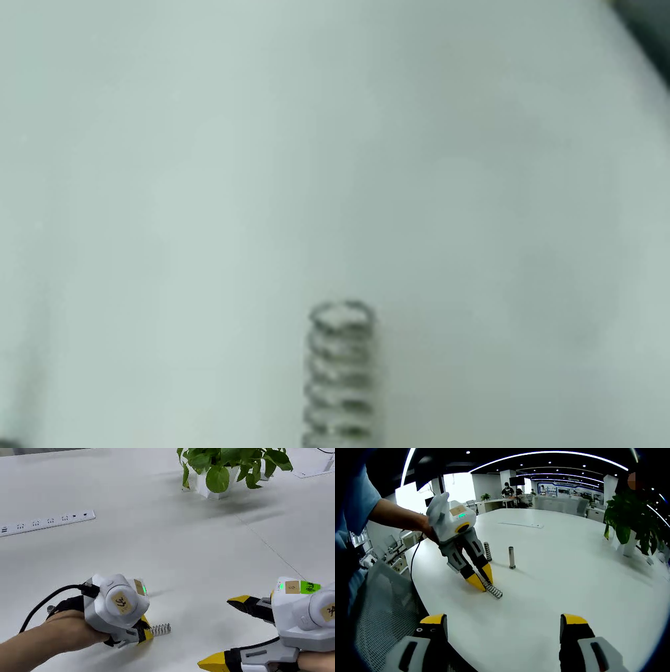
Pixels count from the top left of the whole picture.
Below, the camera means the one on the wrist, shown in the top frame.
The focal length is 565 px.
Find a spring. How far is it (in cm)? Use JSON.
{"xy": [339, 387], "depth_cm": 12.9}
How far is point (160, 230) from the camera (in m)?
0.163
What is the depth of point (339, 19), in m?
0.212
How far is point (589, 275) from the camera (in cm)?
14.2
